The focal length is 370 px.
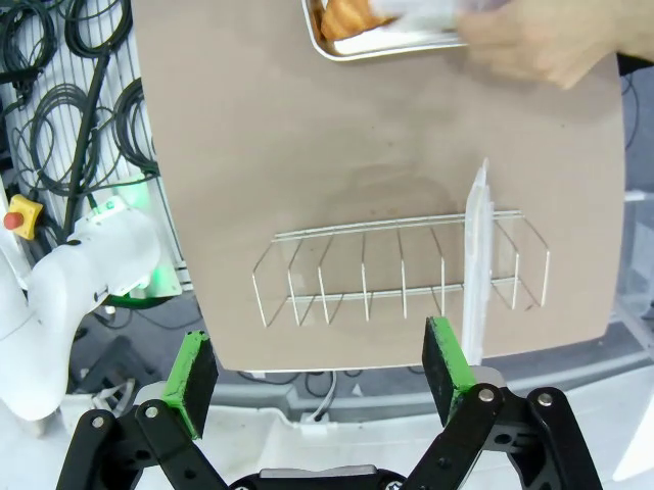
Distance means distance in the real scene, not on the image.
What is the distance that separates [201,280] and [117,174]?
1.067ft

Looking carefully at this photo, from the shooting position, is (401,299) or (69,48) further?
(69,48)

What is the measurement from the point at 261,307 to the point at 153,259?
0.995 ft

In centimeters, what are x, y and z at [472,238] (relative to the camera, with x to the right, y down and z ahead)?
(10.8, -1.1, 27.1)

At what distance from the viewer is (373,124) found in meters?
0.40

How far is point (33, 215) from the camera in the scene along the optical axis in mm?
623

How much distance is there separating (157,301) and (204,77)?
495 millimetres

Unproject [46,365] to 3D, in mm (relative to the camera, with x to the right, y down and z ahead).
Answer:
(-377, 151, 371)

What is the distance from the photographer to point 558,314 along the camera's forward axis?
431mm

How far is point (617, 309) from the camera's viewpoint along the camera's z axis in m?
0.79

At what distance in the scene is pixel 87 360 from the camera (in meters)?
2.13

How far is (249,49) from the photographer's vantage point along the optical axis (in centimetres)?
38.6

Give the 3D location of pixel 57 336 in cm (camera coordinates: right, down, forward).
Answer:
(-37.3, 11.5, 40.0)

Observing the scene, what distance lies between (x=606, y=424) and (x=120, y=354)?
2601mm

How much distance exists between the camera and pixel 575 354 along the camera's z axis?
58.15 inches

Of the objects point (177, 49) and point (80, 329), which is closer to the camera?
point (177, 49)

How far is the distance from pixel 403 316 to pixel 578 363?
1.58m

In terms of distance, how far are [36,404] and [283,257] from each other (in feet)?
1.33

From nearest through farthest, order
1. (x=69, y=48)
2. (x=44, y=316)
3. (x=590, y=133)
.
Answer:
(x=590, y=133) < (x=44, y=316) < (x=69, y=48)

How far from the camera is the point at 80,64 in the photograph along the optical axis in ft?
1.77

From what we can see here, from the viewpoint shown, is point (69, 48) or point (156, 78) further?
point (69, 48)

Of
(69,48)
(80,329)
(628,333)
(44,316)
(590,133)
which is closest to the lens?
(590,133)

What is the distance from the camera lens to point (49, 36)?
508 millimetres
